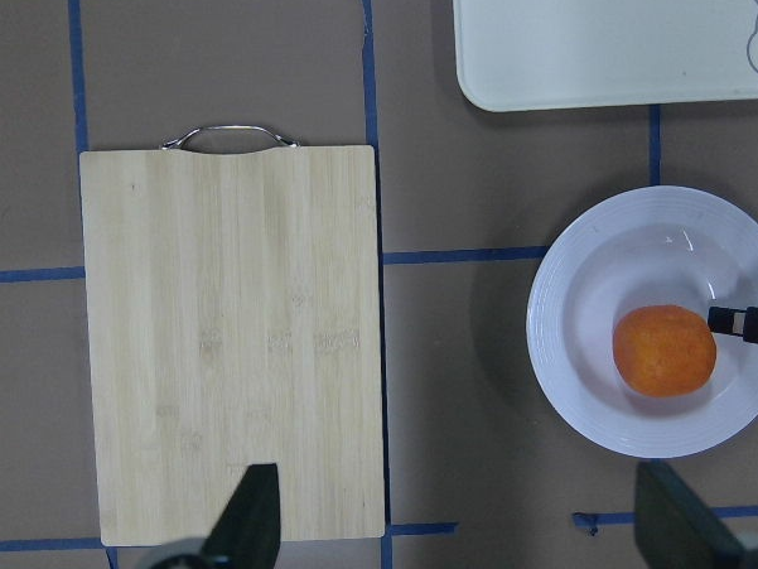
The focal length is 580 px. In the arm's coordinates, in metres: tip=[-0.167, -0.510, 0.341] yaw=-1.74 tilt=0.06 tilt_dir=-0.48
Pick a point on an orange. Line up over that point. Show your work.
Orange: at (665, 351)
Going straight down, the gripper lands at: (414, 317)
Gap right in the picture: about 0.187 m
Gap up in the picture: about -0.020 m
Picture right, in the arm's axes = (cos(yaw), sin(yaw)) = (cos(-1.74), sin(-1.74)) = (-0.168, -0.986)
Picture up, in the arm's axes = (-sin(yaw), cos(yaw)) = (0.986, -0.168)
Move = gap right * picture right + gap up * picture up = 0.187 * (-0.168, -0.986) + (-0.020) * (0.986, -0.168) = (-0.051, -0.181) m
Goal = tip + move = (-0.167, -0.510) + (-0.051, -0.181) = (-0.218, -0.691) m
Length of the move = sqrt((-0.051)^2 + (-0.181)^2) = 0.188 m
Lined up before moving (within 0.02 m)? 0.188 >= 0.02, so no
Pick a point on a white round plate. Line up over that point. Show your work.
White round plate: at (679, 246)
Going straight down, the gripper lands at: (414, 317)
Gap right in the picture: about 0.222 m
Gap up in the picture: about 0.058 m
Picture right, in the arm's axes = (cos(yaw), sin(yaw)) = (cos(-1.74), sin(-1.74)) = (-0.168, -0.986)
Picture up, in the arm's axes = (-sin(yaw), cos(yaw)) = (0.986, -0.168)
Move = gap right * picture right + gap up * picture up = 0.222 * (-0.168, -0.986) + 0.058 * (0.986, -0.168) = (0.020, -0.229) m
Goal = tip + move = (-0.167, -0.510) + (0.020, -0.229) = (-0.147, -0.739) m
Length of the move = sqrt(0.020^2 + (-0.229)^2) = 0.230 m
Lined up before moving (within 0.02 m)? 0.230 >= 0.02, so no
